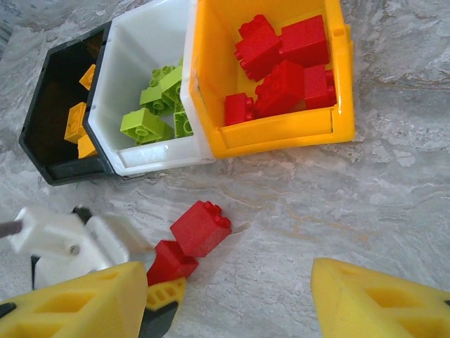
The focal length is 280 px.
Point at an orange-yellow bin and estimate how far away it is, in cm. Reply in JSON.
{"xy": [218, 77], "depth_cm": 25.9}
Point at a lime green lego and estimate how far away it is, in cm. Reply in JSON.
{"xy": [143, 126], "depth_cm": 27.5}
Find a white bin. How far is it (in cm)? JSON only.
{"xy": [148, 36], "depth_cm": 33.4}
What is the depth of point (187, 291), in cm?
25.6
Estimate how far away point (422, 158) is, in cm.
20.8
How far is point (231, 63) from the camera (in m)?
0.30
